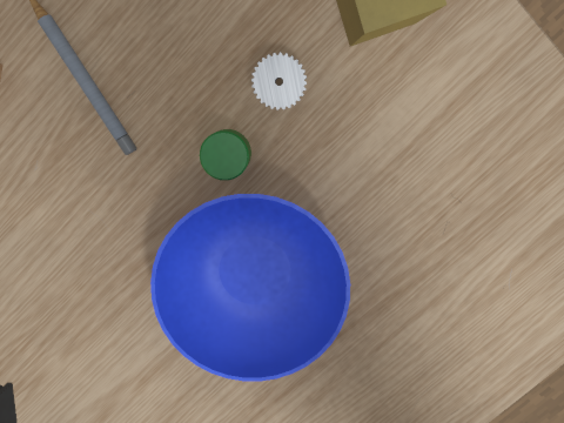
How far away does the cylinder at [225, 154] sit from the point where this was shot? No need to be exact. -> ~14 in.
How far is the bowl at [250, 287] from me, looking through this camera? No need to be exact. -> ~16 in.
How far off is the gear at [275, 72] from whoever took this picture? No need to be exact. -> ~14 in.
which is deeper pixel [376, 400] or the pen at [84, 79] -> Pixel [376, 400].
